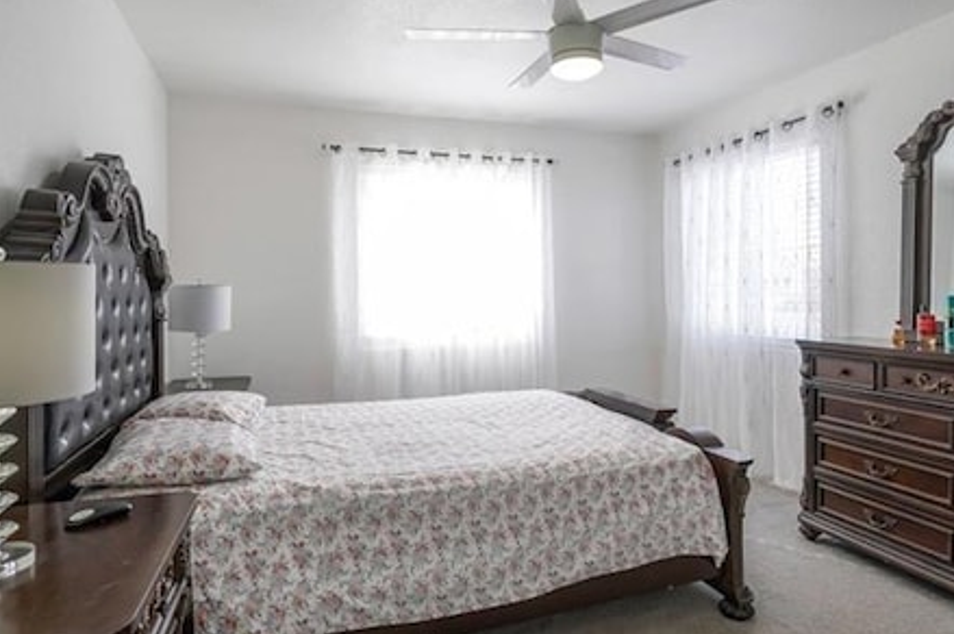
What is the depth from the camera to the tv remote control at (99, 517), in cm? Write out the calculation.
Edges: (65, 521), (133, 505)
True size parallel to the image plane ~ 17.2 cm
Size in pixels = sqrt((133 - 65)**2 + (521 - 505)**2) = 70 px
Focal length ~ 640 px
Distance = focal length * true size / size in pixels = 640 * 17.2 / 70 = 157.3 cm
